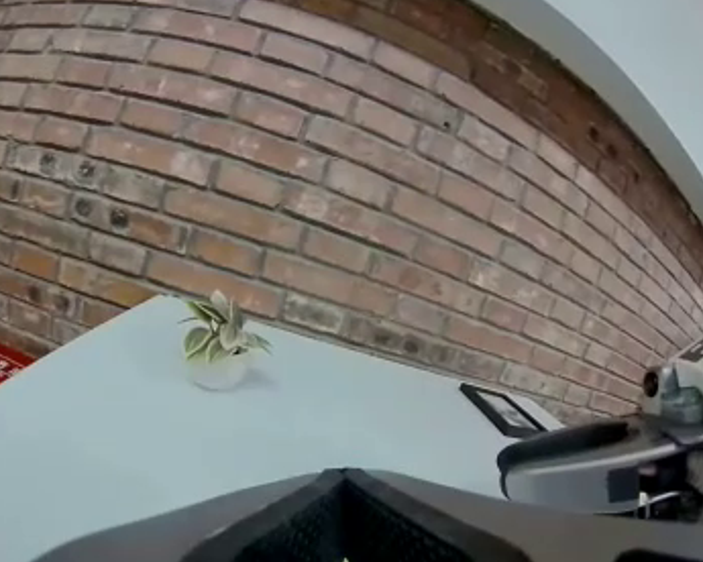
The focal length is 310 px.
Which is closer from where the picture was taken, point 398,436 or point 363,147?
point 398,436

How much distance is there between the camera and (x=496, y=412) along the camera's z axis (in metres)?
0.447

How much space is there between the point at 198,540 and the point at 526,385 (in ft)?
2.484

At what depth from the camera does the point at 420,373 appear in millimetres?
548

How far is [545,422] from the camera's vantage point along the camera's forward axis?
492 millimetres

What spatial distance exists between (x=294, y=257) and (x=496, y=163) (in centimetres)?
41.0

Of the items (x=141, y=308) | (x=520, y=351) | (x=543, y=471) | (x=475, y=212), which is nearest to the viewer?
(x=543, y=471)

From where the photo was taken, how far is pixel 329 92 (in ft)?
1.537

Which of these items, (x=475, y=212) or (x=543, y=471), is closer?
(x=543, y=471)

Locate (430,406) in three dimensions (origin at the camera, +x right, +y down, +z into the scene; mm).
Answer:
(116, 179, 414)

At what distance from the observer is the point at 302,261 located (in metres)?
0.502

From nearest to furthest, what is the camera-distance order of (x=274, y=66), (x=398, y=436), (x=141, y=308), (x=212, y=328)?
1. (x=212, y=328)
2. (x=398, y=436)
3. (x=141, y=308)
4. (x=274, y=66)

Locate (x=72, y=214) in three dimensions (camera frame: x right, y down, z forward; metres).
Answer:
(-0.475, -0.125, 0.411)

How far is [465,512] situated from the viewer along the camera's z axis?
0.211 feet

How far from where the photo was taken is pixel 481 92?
51.3 cm

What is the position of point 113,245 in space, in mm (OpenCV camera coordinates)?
(-398, -68, 435)

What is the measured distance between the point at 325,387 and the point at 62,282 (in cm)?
50.6

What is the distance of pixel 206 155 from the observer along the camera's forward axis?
44.8 centimetres

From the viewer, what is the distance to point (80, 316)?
1.432 ft

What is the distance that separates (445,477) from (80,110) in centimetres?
75.0

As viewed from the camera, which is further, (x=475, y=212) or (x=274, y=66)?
(x=475, y=212)

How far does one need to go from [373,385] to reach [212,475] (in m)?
0.279

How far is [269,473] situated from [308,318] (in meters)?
0.334
